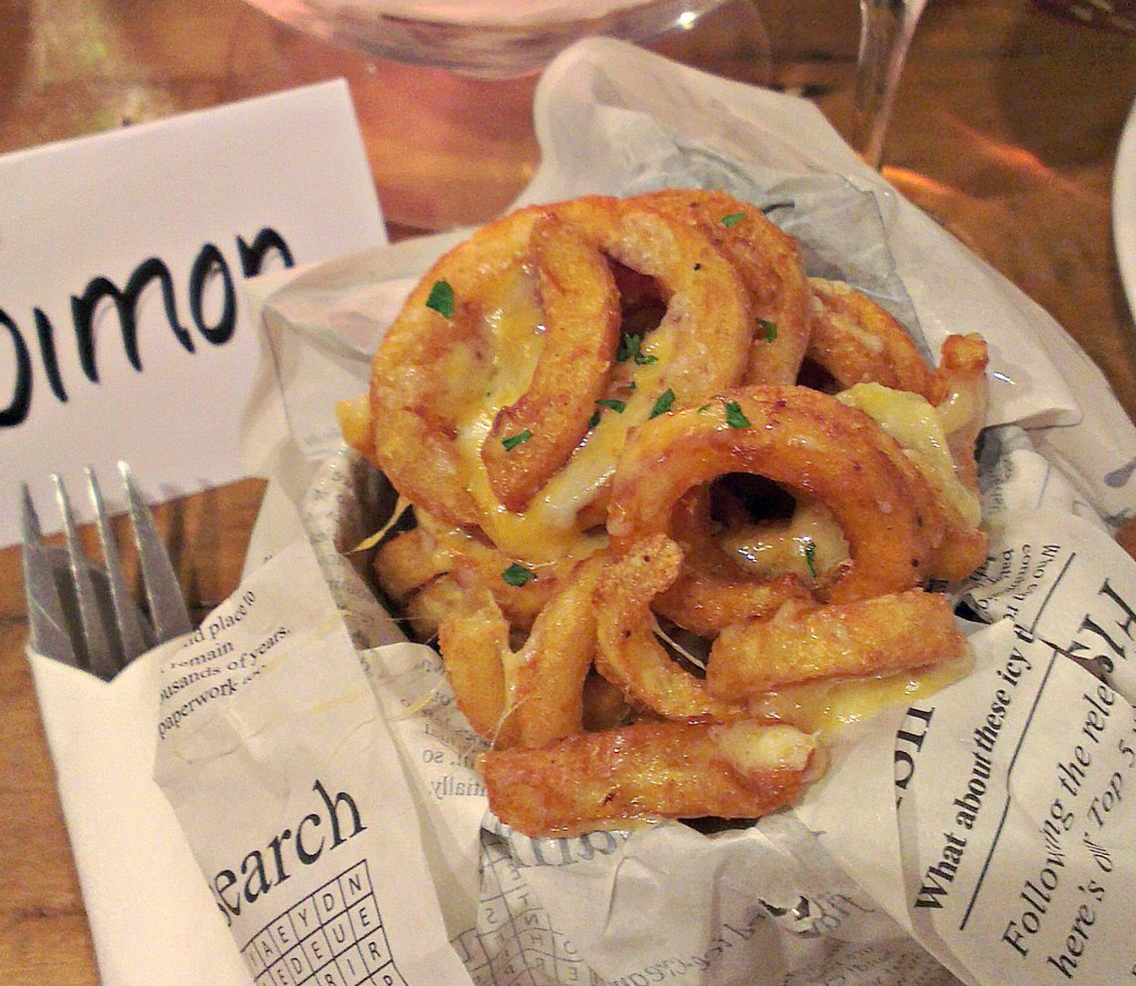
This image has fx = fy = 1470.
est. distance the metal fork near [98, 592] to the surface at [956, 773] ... 169mm
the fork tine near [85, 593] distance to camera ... 273mm
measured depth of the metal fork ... 287mm
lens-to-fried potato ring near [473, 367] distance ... 243mm
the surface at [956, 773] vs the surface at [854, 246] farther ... The surface at [854, 246]
